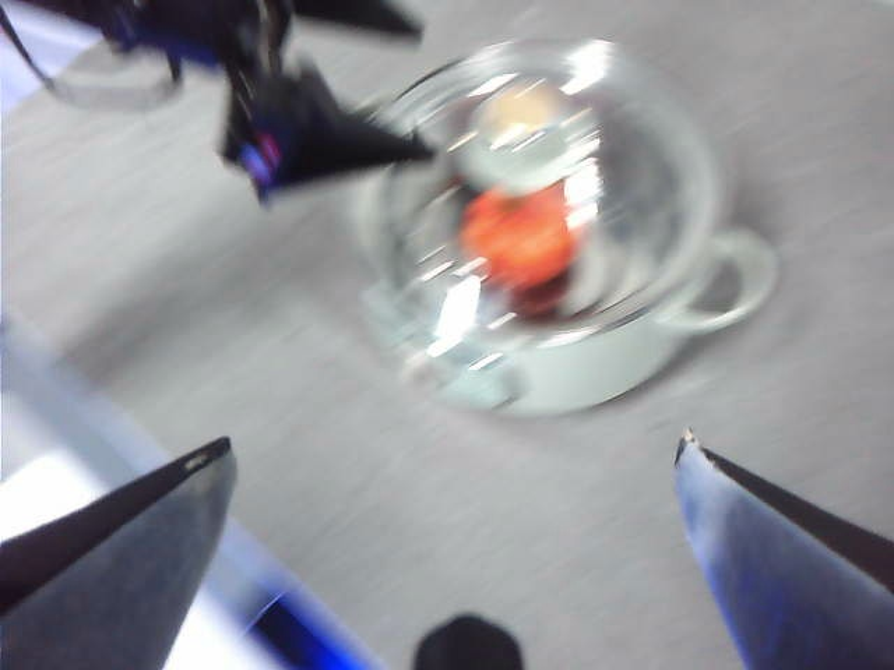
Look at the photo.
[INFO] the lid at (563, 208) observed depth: 17.0 inches
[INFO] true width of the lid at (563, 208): 8.9 inches
